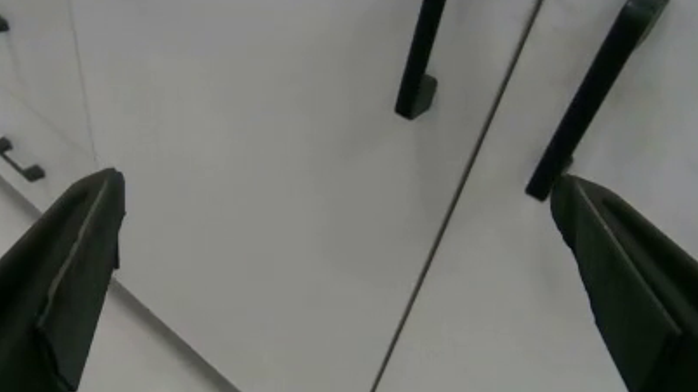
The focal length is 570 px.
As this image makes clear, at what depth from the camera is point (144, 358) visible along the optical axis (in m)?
0.80

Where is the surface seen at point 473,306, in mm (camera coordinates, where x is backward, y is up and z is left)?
(-352, -68, -75)

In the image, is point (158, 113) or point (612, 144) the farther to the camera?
point (158, 113)

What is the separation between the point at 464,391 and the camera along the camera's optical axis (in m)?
0.39

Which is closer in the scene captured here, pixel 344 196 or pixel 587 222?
pixel 587 222

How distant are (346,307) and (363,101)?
17.0 cm

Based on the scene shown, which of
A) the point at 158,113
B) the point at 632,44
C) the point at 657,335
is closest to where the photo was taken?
the point at 657,335

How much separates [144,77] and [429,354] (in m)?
0.31

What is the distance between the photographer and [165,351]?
678 mm

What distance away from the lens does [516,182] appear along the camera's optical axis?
0.976 feet

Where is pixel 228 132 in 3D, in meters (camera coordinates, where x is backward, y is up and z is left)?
(-0.421, 0.048, 0.091)

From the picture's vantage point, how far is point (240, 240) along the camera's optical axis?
0.47 meters

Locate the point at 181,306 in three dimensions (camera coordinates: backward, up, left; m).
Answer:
(-0.594, -0.119, 0.181)

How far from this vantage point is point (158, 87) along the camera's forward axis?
1.471ft

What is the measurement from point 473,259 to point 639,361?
24.3 centimetres

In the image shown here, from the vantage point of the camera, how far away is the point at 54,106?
0.58 meters

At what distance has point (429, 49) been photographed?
0.27 metres

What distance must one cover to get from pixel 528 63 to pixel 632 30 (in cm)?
5.7

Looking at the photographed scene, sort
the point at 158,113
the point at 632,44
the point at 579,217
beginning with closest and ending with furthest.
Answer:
the point at 579,217 < the point at 632,44 < the point at 158,113

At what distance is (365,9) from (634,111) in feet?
0.46

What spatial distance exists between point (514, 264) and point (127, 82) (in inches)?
13.70

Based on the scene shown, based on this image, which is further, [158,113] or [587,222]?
[158,113]

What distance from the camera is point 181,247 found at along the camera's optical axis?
540 millimetres
